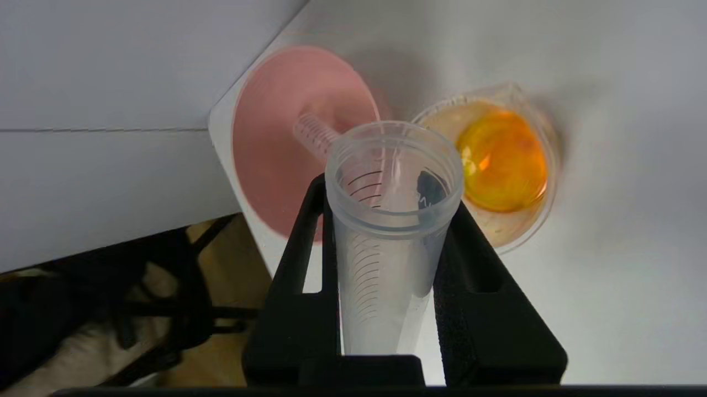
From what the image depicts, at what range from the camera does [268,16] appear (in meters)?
0.326

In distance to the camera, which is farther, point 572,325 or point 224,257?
point 224,257

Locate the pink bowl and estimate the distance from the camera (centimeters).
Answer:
[270,137], 32.6 centimeters

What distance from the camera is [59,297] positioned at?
0.703m

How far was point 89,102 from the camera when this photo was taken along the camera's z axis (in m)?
0.315

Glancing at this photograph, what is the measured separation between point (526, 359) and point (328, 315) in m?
0.038

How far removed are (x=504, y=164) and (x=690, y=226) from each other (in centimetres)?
11.2

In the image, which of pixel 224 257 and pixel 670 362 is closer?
pixel 670 362

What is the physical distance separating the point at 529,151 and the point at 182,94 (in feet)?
1.090

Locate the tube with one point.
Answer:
(387, 265)

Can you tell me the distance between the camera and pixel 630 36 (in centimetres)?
21.4

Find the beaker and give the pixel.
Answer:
[502,160]

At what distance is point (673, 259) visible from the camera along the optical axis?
218mm

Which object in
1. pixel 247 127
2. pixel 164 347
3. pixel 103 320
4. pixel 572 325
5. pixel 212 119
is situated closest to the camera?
pixel 572 325

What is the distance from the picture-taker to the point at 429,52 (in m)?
0.280

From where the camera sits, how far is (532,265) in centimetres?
26.4

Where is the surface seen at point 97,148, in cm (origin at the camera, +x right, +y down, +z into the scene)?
(-27.2, -5.1, 38.1)

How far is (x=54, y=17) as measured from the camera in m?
0.231

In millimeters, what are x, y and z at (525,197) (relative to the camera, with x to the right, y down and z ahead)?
(127, 1, 257)
